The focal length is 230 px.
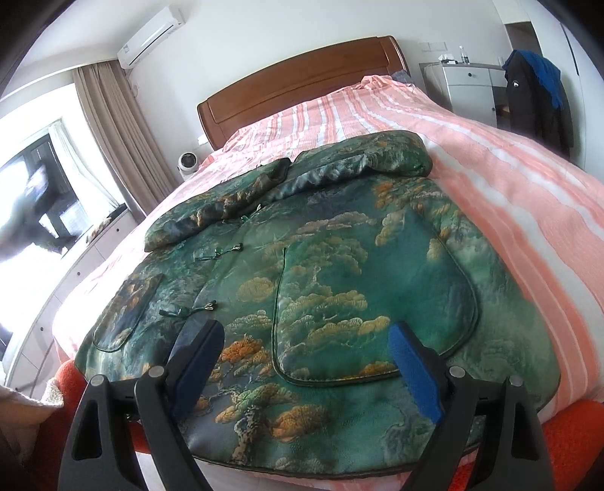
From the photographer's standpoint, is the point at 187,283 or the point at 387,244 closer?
the point at 387,244

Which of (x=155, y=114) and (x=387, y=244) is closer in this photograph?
(x=387, y=244)

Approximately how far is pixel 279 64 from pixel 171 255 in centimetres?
175.6

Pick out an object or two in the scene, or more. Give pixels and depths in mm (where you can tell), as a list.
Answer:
- green jacket [339, 272]: 190 mm
- bed [528, 212]

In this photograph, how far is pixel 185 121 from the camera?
178.4 centimetres

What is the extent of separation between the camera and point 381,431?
0.309 feet

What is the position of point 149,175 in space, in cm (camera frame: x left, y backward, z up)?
(150.7, -186.8, 83.3)

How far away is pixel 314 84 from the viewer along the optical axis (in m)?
1.358

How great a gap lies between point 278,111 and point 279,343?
1.825 m

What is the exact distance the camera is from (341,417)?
110 mm

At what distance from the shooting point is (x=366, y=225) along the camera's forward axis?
0.729ft

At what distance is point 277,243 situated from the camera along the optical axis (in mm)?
259

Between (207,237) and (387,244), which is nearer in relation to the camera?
(387,244)

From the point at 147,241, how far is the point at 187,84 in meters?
2.069

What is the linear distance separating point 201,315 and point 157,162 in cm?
245.4

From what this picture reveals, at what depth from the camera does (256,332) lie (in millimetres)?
180

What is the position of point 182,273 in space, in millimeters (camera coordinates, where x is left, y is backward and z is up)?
(167, -299, -20)

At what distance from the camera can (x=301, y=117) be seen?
1.282 metres
